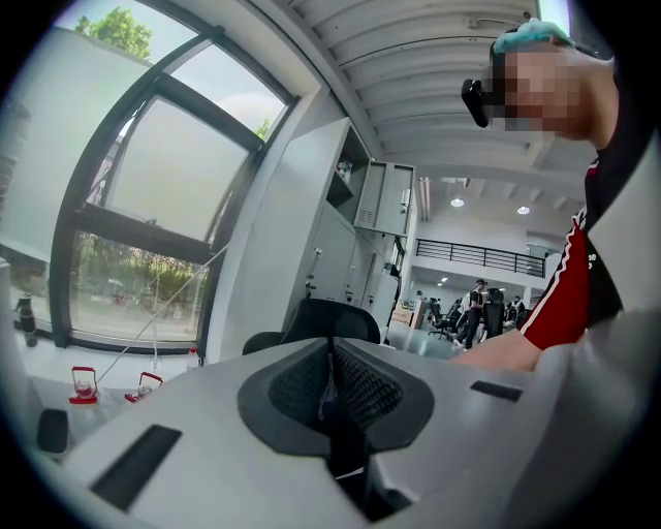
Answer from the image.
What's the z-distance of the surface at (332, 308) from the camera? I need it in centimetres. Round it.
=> 53 cm.
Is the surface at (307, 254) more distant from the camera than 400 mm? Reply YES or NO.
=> YES.
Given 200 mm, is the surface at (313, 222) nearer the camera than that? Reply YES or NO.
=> NO.
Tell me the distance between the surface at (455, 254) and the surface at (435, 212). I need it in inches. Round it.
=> 78 in.
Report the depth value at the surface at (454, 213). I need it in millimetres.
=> 5326 mm.
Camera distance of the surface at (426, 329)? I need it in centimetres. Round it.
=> 429 cm.
